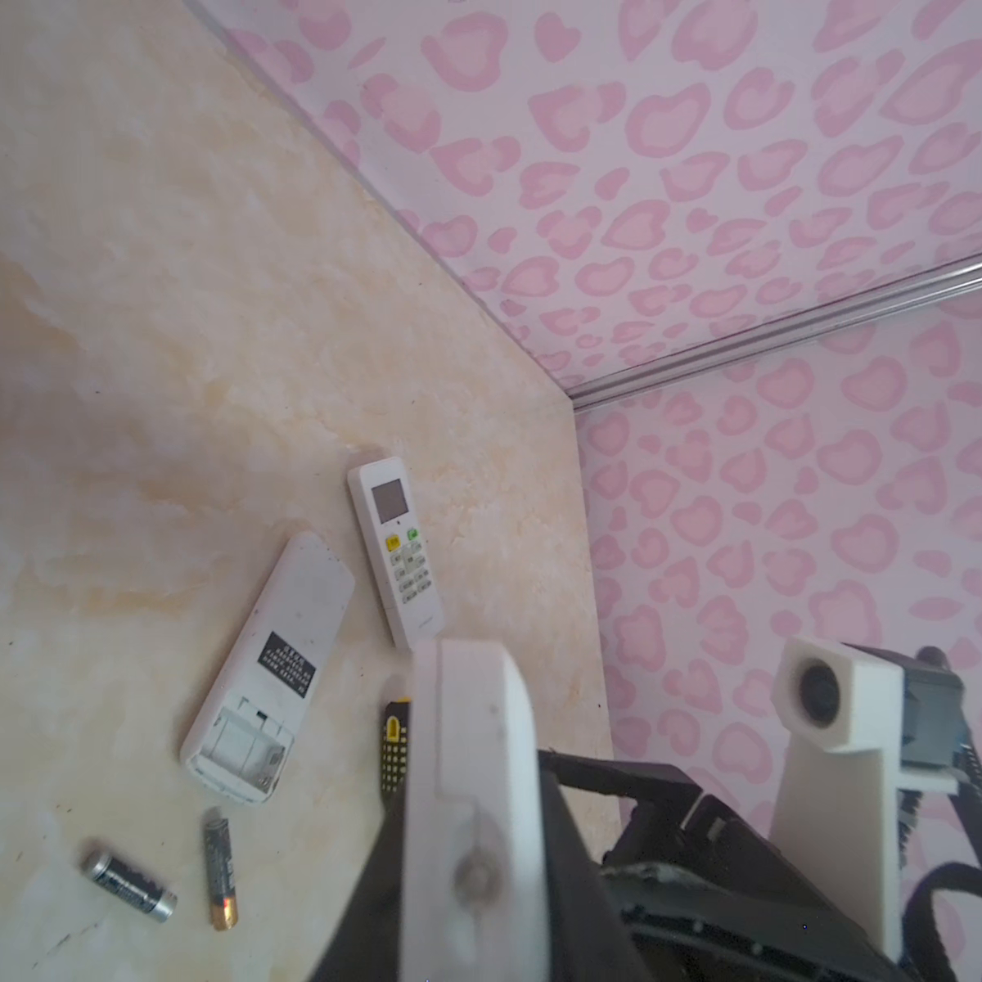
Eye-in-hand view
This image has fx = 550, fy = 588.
object width the white remote at (242, 734) (inches) = 2.0
depth at the white remote at (242, 734) (inches) = 10.6
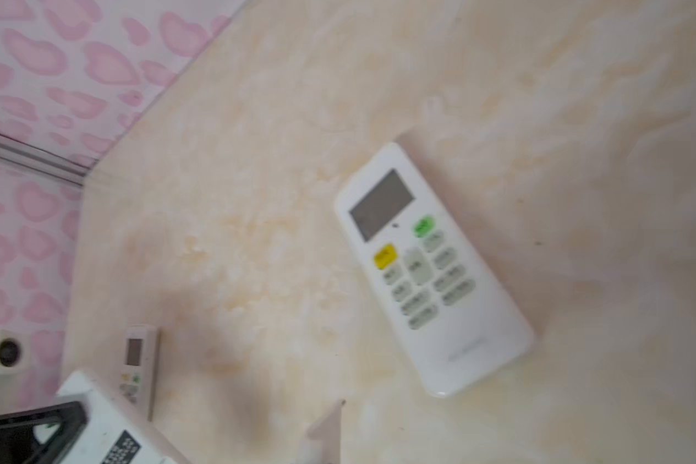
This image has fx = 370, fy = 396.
object width the white remote control at (459, 324) (inches) = 2.1
depth at the white remote control at (459, 324) (inches) = 6.9
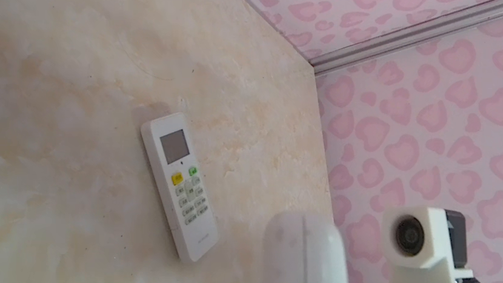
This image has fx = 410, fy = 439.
depth at the white remote control at (166, 136) (inches) = 15.2
